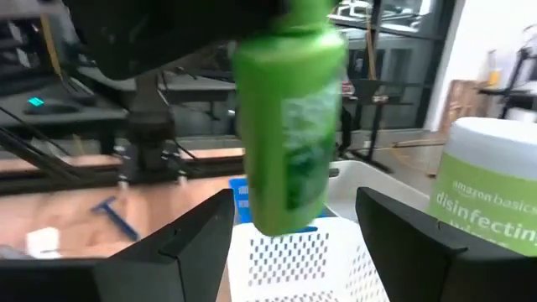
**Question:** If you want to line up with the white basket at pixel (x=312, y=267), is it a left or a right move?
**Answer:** For the white basket at pixel (x=312, y=267), it's right.

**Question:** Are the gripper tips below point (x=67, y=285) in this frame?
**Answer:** No.

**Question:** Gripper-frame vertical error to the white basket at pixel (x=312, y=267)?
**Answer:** Shift 18.6 centimeters down.

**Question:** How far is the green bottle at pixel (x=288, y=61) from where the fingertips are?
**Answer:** Roughly 5.4 centimeters.

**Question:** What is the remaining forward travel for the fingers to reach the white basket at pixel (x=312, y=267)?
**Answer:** The white basket at pixel (x=312, y=267): 15.7 centimeters.

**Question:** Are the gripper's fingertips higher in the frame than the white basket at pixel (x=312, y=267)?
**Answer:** Yes.

